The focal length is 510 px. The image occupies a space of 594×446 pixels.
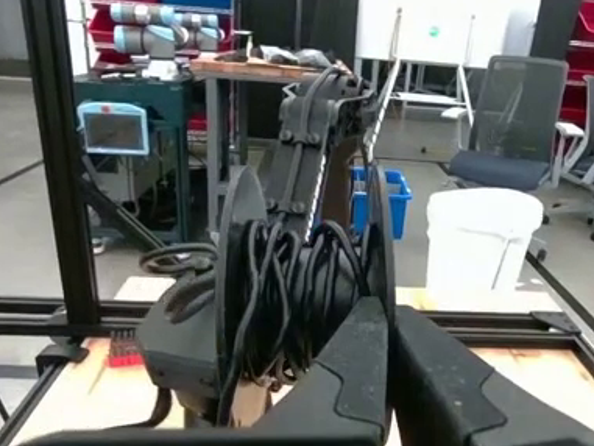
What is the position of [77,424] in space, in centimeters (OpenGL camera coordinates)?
(-24.3, -22.5, -57.6)

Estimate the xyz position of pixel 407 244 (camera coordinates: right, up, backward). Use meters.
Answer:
(0.626, -0.119, -2.790)

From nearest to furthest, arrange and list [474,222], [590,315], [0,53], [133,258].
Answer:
[474,222] < [590,315] < [133,258] < [0,53]

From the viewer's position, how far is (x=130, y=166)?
259.1 centimetres

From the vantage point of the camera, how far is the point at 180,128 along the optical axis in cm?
238.9

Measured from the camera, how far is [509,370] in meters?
0.677

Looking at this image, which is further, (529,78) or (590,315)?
(529,78)

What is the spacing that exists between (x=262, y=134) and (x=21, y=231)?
1585mm

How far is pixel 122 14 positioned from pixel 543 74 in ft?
7.124

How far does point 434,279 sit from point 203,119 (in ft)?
4.543

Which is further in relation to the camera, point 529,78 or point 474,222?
point 529,78

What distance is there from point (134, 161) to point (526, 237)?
6.131 feet

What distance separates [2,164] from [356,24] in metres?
3.010

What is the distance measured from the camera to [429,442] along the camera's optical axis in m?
0.071

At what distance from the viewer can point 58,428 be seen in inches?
22.56

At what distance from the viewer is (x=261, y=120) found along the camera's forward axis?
3511 mm

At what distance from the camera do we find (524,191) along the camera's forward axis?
251.0 cm

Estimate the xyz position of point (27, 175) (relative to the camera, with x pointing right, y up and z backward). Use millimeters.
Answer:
(-1856, 326, -3657)

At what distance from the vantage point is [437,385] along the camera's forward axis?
68mm

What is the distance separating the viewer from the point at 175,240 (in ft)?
8.693

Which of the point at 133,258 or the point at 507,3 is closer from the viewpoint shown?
the point at 133,258

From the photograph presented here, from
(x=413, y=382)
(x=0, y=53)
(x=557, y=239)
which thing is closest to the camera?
(x=413, y=382)

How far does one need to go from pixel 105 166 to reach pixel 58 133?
82.36 inches
